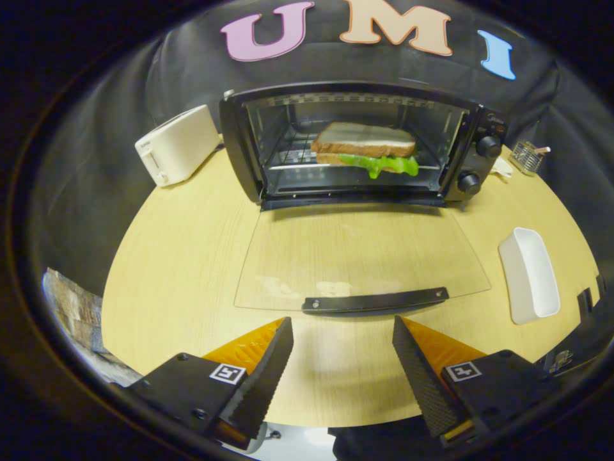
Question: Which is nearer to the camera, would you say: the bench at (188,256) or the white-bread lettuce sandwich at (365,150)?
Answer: Closer: the white-bread lettuce sandwich

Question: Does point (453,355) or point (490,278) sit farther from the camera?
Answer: Point (490,278) is more distant.

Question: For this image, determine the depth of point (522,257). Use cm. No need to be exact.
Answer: 14 cm from the camera.

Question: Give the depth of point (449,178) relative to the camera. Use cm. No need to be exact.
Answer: Depth: 23 cm.

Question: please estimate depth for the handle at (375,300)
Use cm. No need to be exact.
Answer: I'd estimate 19 cm.

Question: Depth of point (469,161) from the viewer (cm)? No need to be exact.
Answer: I'd estimate 19 cm.

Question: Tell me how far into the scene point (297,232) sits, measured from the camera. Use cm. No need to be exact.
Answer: Roughly 28 cm.

